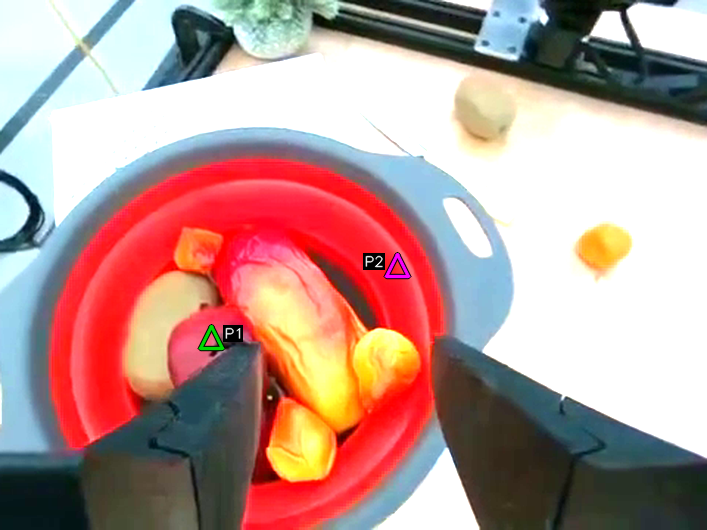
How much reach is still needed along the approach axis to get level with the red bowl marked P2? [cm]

13.6

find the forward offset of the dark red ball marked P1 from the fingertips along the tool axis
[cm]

8.0

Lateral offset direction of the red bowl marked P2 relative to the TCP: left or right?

right

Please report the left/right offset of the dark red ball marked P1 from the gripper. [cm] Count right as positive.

-4.7

